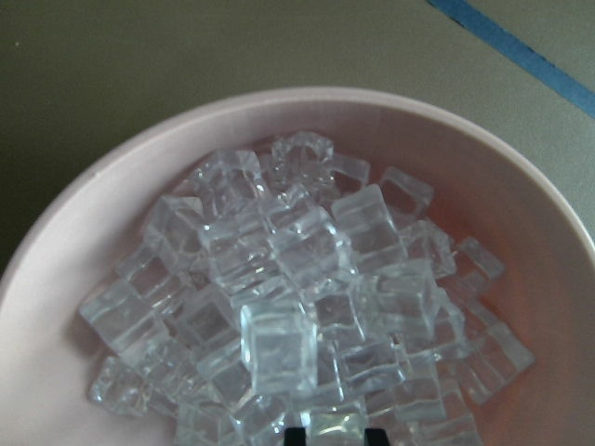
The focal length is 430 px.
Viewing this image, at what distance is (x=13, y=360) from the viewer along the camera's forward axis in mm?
132

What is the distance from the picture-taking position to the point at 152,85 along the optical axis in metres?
0.202

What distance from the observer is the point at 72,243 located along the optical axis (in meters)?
0.134

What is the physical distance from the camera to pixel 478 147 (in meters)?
0.125

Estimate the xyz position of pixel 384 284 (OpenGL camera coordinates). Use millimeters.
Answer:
(31, -23, -153)

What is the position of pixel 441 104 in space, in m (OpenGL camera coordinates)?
(0.071, 0.059, -0.215)

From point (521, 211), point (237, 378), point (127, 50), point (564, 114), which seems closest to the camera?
point (521, 211)

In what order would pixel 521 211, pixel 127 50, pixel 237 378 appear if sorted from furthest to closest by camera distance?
pixel 127 50 > pixel 237 378 > pixel 521 211

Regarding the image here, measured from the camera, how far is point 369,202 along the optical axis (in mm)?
158

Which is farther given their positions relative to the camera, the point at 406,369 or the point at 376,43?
the point at 376,43

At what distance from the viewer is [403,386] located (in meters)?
0.171

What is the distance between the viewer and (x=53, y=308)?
146mm

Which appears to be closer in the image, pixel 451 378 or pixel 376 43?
pixel 451 378

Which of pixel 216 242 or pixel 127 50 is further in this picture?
pixel 127 50

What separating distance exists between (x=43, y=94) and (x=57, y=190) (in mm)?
45

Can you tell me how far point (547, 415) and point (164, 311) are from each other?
15.4 cm

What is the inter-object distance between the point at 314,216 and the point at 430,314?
5.5 centimetres

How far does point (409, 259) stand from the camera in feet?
0.521

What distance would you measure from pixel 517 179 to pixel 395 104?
0.150 ft

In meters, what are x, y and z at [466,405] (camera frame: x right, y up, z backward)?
(0.070, -0.077, -0.179)

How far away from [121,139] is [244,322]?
4.66 inches

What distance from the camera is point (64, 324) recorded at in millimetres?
156

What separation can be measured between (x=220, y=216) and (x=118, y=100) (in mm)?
89
